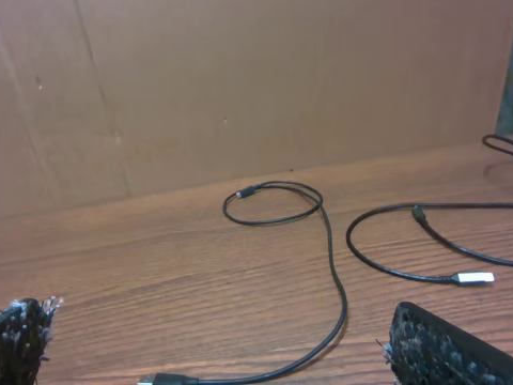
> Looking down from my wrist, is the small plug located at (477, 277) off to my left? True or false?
false
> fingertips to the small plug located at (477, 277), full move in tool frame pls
right: 0.235 m / down: 0.136 m / forward: 0.188 m
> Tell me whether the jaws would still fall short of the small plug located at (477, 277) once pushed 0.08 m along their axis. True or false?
true
